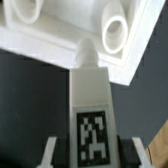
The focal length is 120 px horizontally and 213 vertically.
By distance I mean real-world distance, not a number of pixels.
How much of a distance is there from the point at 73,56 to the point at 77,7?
0.04 metres

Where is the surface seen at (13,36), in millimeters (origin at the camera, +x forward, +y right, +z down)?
(160, -96, -35)

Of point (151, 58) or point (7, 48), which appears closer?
point (7, 48)

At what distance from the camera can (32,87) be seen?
240 millimetres

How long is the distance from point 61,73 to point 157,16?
161 millimetres

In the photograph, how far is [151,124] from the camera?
29.4cm

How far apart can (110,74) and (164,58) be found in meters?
0.10

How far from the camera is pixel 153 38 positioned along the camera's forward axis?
7.74 inches

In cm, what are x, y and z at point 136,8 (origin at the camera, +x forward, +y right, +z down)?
(15.0, 6.5, -5.3)

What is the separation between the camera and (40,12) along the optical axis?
17.3 centimetres

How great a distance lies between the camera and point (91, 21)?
0.18 meters

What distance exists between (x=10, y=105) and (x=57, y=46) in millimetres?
168

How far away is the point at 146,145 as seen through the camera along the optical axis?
33.5 centimetres

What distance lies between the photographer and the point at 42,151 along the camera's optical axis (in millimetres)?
344

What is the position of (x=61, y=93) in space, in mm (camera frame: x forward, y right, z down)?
(247, -50, 13)

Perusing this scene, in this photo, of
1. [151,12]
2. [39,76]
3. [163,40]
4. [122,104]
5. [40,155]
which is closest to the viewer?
[151,12]

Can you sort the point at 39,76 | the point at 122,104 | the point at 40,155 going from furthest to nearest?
the point at 40,155 → the point at 122,104 → the point at 39,76

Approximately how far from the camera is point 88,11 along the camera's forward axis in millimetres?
174

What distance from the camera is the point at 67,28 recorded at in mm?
175

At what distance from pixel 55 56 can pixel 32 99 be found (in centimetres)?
11.5

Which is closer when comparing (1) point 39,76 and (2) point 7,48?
(2) point 7,48

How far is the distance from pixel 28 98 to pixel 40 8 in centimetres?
14.3

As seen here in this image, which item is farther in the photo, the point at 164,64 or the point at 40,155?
the point at 40,155
